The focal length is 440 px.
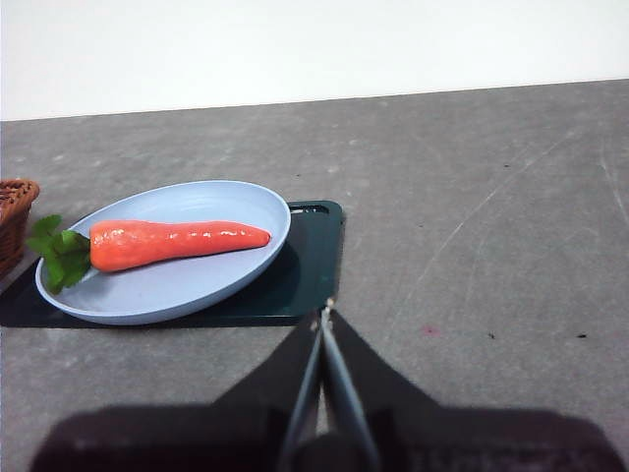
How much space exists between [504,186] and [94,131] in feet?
1.994

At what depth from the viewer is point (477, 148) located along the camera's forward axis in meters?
0.503

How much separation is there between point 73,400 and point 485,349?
0.247 metres

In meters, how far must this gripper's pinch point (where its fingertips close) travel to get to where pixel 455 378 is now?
0.157

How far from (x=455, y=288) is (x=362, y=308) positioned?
68mm

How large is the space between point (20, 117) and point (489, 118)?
2.574 ft

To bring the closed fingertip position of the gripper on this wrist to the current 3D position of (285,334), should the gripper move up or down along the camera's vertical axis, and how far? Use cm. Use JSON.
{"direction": "down", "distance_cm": 3.6}

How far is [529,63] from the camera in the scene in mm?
659

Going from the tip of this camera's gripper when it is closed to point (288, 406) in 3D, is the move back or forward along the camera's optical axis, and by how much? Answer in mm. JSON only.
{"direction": "back", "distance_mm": 45}

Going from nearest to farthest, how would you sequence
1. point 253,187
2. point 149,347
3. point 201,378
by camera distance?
point 201,378 < point 149,347 < point 253,187

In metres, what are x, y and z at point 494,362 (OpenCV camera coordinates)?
(0.100, 0.074, 0.258)

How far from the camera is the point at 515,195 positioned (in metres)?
0.410

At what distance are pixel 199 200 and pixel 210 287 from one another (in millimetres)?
124

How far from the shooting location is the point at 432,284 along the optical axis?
0.319 m

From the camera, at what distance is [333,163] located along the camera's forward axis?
0.512 m

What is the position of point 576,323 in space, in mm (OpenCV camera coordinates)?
(157, 55, 276)

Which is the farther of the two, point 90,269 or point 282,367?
point 90,269

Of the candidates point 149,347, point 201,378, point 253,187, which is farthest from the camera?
point 253,187

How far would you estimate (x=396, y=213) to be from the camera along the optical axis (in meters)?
0.406

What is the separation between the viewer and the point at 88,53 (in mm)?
717

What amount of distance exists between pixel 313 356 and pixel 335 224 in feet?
0.952

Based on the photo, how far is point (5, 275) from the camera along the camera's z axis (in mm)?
381

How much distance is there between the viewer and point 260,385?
0.280ft

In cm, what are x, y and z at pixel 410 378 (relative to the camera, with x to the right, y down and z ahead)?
(5.0, 8.2, 25.5)

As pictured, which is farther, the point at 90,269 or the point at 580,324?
the point at 90,269

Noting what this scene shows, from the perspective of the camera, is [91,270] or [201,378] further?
[91,270]

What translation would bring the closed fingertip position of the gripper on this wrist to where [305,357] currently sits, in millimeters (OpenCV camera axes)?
(-5, -3, -27)
